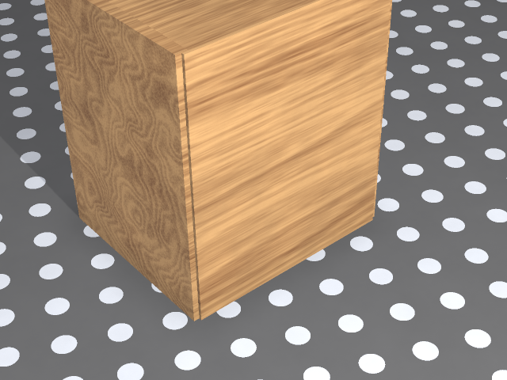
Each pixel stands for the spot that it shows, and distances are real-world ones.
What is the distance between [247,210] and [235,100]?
5.05 inches

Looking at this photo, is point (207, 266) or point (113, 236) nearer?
point (207, 266)

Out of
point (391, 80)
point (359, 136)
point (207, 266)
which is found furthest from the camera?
point (391, 80)

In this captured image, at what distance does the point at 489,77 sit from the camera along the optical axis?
1.300 meters

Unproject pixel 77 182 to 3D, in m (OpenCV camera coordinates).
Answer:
(-0.193, -0.008, 1.024)

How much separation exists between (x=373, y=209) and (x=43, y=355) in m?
0.395

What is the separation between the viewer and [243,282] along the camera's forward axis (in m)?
0.946

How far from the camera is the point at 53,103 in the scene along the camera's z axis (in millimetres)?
1261

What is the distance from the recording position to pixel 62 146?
1177mm

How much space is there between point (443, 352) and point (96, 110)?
408mm

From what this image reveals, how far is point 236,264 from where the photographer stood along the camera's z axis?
3.033ft

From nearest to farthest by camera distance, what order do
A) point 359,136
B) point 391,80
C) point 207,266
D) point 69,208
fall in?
1. point 207,266
2. point 359,136
3. point 69,208
4. point 391,80

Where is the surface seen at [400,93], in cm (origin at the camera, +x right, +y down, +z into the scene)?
(20.0, -13.2, 127.1)

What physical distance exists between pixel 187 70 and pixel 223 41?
41mm

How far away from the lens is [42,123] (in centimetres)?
122.2

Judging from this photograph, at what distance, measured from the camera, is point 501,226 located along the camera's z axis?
1.041 meters

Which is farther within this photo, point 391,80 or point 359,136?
point 391,80

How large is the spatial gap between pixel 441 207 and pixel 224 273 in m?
0.293

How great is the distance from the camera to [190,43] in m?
0.763

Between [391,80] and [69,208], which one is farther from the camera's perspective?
[391,80]

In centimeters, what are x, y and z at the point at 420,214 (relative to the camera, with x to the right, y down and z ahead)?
(18.9, 2.7, 106.0)

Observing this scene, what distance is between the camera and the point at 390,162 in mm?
1141

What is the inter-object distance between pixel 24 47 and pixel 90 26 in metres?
0.581
